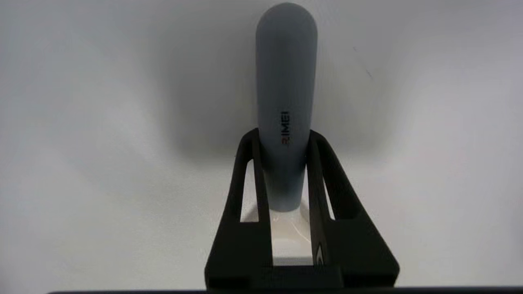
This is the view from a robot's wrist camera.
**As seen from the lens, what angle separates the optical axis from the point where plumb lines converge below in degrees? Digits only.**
19

